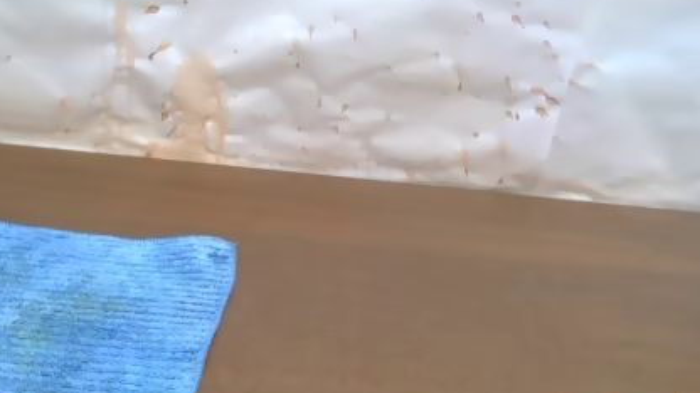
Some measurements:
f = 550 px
camera to pixel <404, 15> distance pls
a: 57 centimetres
b: 237 centimetres
c: 117 centimetres
Answer: a
How far away from the viewer does the pale wall at <347, 52> sit?
a: 35 centimetres
b: 58 centimetres
Answer: b
Estimate the distance from the camera to pixel <88, 89>.
a: 34 centimetres
b: 58 centimetres
Answer: b
I'd like the distance from the camera to pixel <27, 14>.
a: 27 centimetres
b: 216 centimetres
c: 54 centimetres
d: 108 centimetres
Answer: c
How far does the camera sit from pixel <5, 59>?
a: 321 centimetres
b: 179 centimetres
c: 100 centimetres
d: 56 centimetres
Answer: d
Tell me the distance from the viewpoint to pixel <71, 214>.
a: 46 centimetres
b: 27 centimetres
c: 15 centimetres
Answer: a
How far away from the viewer does pixel <167, 385> sit?
a: 65 centimetres
b: 31 centimetres
c: 96 centimetres
d: 45 centimetres
Answer: b
